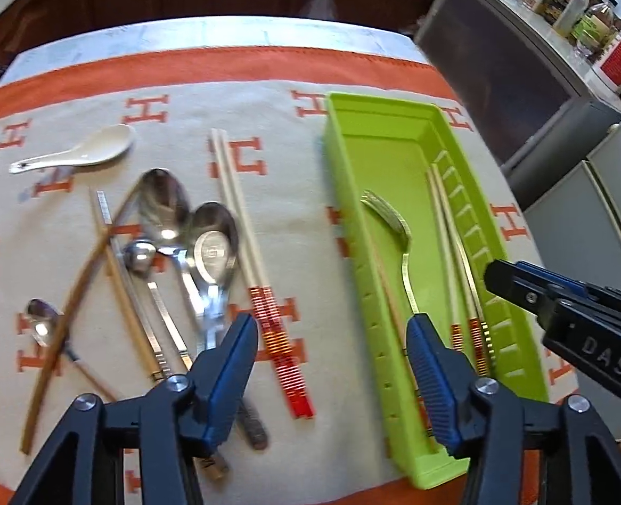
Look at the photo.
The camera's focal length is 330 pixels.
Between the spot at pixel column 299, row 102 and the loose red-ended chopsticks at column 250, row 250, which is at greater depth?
the spot at pixel column 299, row 102

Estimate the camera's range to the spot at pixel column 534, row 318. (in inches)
10.0 inches

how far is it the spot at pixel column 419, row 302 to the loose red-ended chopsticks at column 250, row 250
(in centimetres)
13.3 centimetres

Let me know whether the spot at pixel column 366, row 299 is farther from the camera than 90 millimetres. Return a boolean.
true

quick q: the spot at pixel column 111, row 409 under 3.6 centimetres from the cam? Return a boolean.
false

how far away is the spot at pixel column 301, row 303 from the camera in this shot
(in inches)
8.9 inches

